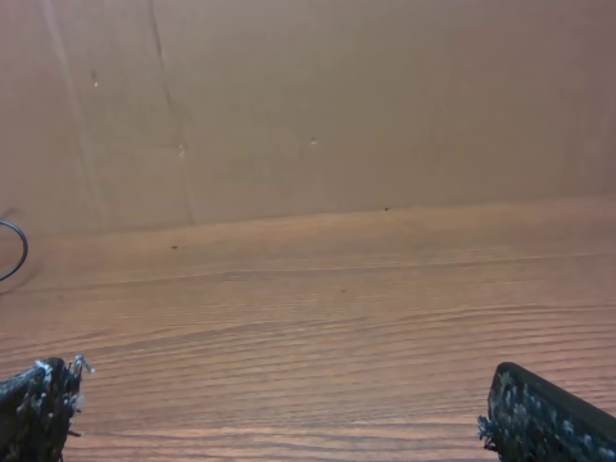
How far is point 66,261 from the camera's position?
563 mm

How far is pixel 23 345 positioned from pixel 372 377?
1.124ft

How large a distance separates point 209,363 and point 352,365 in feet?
0.408

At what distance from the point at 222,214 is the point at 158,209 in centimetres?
10.0

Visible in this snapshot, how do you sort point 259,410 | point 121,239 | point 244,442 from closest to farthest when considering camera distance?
1. point 244,442
2. point 259,410
3. point 121,239

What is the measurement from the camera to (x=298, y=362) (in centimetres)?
35.8

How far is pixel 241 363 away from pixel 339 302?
4.79 inches

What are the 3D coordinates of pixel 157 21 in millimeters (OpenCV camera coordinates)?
(-195, -272, 526)

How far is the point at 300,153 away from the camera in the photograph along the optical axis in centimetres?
60.1

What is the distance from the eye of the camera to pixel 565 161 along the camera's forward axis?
611 mm

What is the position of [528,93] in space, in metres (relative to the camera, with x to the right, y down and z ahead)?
(0.296, -0.186, 0.570)

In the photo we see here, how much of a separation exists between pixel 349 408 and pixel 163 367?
167mm

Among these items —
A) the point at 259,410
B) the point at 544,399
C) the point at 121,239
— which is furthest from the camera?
the point at 121,239

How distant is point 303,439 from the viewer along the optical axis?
0.290 meters

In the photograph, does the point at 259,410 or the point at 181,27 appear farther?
the point at 181,27

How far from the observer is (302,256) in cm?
52.4

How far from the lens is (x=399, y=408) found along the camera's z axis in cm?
30.8

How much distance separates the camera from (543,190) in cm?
63.0

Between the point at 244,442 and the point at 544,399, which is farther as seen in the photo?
the point at 244,442

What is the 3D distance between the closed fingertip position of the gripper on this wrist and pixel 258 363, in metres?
0.280

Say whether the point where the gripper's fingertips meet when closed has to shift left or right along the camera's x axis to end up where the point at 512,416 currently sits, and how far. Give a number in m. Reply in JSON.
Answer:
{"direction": "right", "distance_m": 0.047}

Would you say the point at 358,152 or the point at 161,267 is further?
the point at 358,152

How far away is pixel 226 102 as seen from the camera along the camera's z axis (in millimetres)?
569

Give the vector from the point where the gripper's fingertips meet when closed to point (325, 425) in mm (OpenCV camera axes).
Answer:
(17, 105, 205)

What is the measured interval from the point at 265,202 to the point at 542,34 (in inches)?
16.88

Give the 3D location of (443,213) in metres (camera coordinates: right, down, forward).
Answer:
(0.193, -0.025, 0.605)

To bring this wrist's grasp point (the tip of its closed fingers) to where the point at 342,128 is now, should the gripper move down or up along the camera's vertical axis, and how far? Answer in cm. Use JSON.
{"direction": "up", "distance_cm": 17.7}
